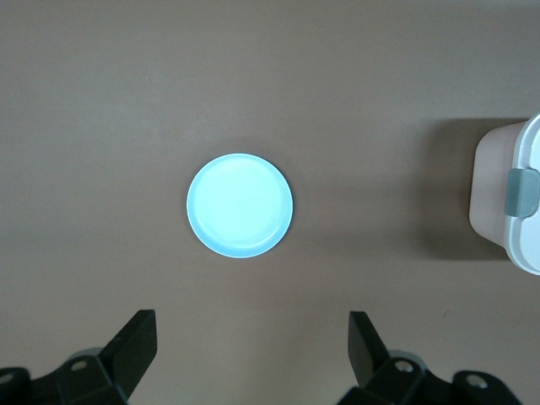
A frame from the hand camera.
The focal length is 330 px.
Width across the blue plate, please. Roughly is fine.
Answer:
7 inches
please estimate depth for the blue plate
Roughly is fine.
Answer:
23 inches
